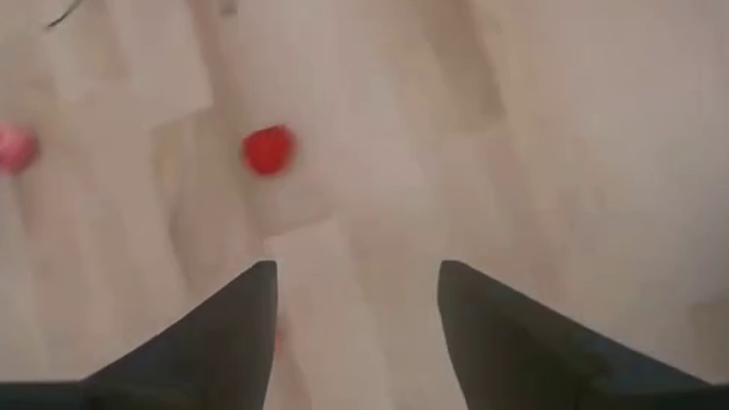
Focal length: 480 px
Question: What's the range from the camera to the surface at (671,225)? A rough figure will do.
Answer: 9 inches

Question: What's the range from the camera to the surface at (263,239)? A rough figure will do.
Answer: 10 inches

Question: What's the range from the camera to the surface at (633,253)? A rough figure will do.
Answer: 9 inches

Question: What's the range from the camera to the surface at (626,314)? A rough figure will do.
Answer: 9 inches

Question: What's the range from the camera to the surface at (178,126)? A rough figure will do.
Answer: 10 inches

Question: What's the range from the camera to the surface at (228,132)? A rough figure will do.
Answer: 10 inches

